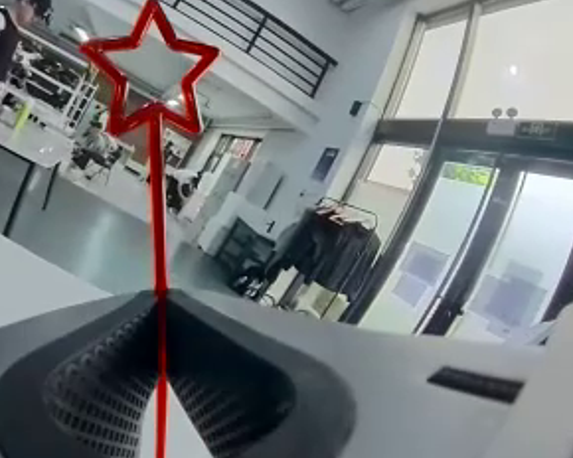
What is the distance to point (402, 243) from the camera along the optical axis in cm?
319.4

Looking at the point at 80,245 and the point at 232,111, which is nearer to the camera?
the point at 80,245

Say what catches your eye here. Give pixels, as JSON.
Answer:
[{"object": "stick", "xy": [157, 237]}]

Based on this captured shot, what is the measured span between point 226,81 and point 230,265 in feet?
8.49

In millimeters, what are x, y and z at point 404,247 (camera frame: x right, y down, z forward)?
(1143, 204, 3165)

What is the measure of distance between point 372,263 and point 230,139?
3659 mm

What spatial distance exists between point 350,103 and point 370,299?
250.2 cm

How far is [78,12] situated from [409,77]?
521.3 centimetres

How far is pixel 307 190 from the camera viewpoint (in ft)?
13.48

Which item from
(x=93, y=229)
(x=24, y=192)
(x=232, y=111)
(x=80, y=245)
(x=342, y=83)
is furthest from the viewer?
(x=232, y=111)

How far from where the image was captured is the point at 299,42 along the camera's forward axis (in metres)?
4.32

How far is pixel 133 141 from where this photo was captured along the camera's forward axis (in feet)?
19.09

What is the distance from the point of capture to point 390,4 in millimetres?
4053

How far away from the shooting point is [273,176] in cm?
465.5

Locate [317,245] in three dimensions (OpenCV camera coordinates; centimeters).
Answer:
(31.0, 17.1, 329.2)

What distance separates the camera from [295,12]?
421.3 centimetres

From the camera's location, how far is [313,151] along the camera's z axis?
4.32 meters

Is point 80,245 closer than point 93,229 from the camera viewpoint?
Yes
